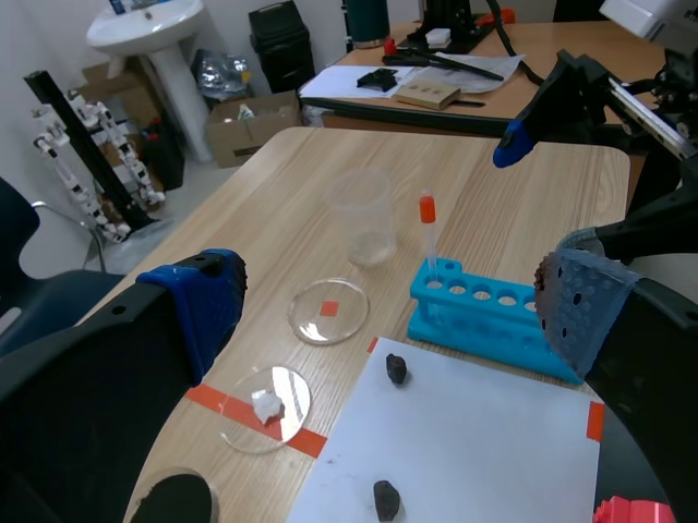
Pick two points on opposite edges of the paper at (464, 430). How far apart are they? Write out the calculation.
Real size: about 21.1 cm
Edge pixels: (333, 430), (586, 430)
Size in pixels = 586 - 333 = 253 px
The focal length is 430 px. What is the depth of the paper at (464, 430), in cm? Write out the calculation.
Depth = focal length * real size / size in pixels = 430 * 21.1 / 253 = 35.9 cm
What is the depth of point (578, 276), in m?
0.098
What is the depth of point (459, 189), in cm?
60.4
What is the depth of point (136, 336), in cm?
8.0
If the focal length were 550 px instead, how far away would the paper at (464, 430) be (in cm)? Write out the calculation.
Depth = focal length * real size / size in pixels = 550 * 21.1 / 253 = 45.9 cm
